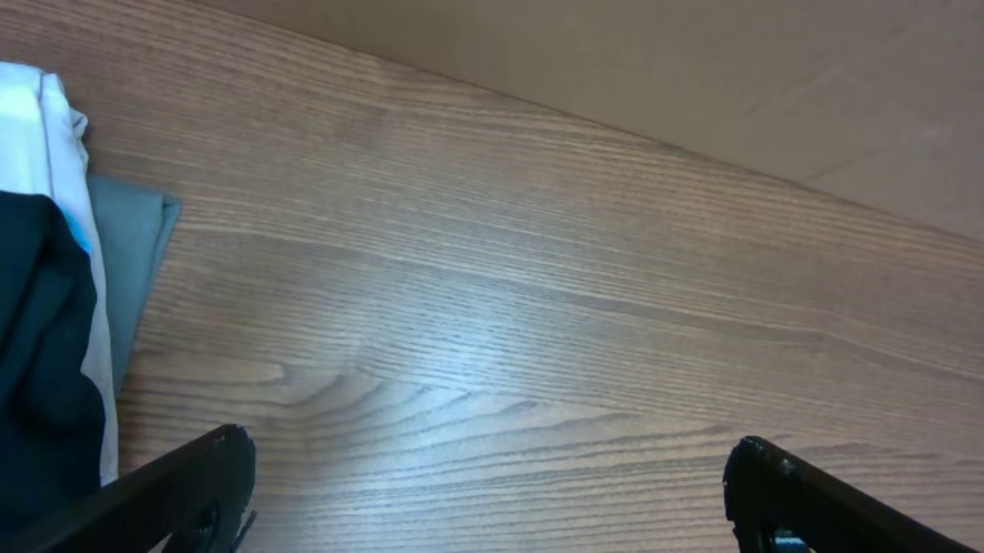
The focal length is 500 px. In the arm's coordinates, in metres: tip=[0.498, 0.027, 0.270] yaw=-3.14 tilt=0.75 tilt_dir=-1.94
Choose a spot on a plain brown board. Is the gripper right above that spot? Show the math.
Plain brown board: pixel (821, 92)
Where the gripper would land: (365, 409)
Error right in the image ≈ 0.306 m
Error up in the image ≈ 0.236 m
Image right, in the arm's axes = (cos(yaw), sin(yaw)) = (cos(-3.14), sin(-3.14)) = (-1.000, -0.002)
Image up, in the arm's axes = (-sin(yaw), cos(yaw)) = (0.002, -1.000)
Move = error right × image right + error up × image up = 0.306 × (-1.000, -0.002) + 0.236 × (0.002, -1.000) = (-0.306, -0.237) m
New position = tip + move = (0.498, 0.027) + (-0.306, -0.237) = (0.192, -0.210) m
Length of the move = √((-0.306)² + (-0.237)²) = 0.387 m
Lined up (within 0.02 m)? 0.387 ≥ 0.02, so no
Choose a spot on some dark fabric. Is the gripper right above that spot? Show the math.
Dark fabric: pixel (53, 420)
Where the gripper would land: (365, 409)
Error right in the image ≈ -0.145 m
Error up in the image ≈ -0.003 m
Image right, in the arm's axes = (cos(yaw), sin(yaw)) = (cos(-3.14), sin(-3.14)) = (-1.000, -0.002)
Image up, in the arm's axes = (-sin(yaw), cos(yaw)) = (0.002, -1.000)
Move = error right × image right + error up × image up = -0.145 × (-1.000, -0.002) + (-0.003) × (0.002, -1.000) = (0.145, 0.003) m
New position = tip + move = (0.498, 0.027) + (0.145, 0.003) = (0.643, 0.030) m
Length of the move = √(0.145² + 0.003²) = 0.145 m
Lined up (within 0.02 m)? 0.145 ≥ 0.02, so no
